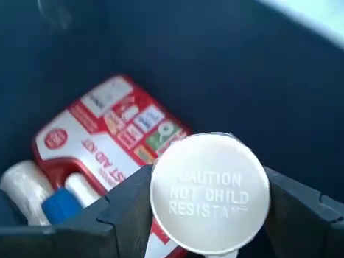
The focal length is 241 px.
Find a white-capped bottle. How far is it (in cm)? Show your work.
Position in the image: (210, 193)
Edge pixels: (150, 194), (270, 194)
Apparent size = 270 - 150 = 120 px
True size ≈ 4.5 cm
Depth = focal length * true size / apparent size = 241 * 4.5 / 120 = 9.0 cm
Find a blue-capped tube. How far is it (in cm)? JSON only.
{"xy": [64, 203], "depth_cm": 27.2}
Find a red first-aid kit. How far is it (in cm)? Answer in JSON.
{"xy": [104, 136], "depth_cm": 31.2}
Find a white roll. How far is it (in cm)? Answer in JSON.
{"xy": [23, 186], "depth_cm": 28.0}
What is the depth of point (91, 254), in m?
0.049
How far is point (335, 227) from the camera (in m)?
0.057
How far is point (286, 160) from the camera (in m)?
0.232
